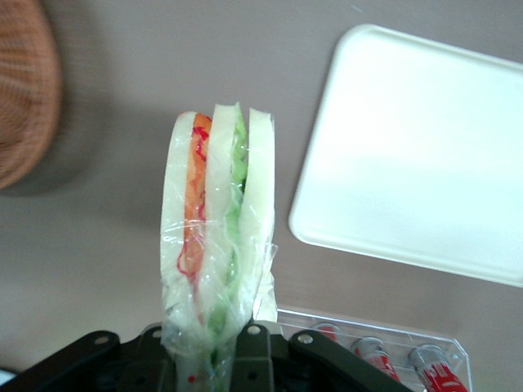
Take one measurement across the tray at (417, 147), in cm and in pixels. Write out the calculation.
Real span ≈ 27.3 cm
Edges: (403, 262), (448, 45)
Span in pixels = √((448 − 403)² + (262 − 45)²) = 222 px
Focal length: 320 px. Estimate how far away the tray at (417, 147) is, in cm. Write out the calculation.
Depth = focal length × real span ÷ span in pixels = 320 × 27.3 ÷ 222 = 39.4 cm
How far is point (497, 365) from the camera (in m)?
0.508
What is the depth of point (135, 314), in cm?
47.5
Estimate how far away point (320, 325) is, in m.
0.481
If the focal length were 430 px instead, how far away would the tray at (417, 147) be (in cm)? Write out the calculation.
Depth = focal length × real span ÷ span in pixels = 430 × 27.3 ÷ 222 = 52.9 cm
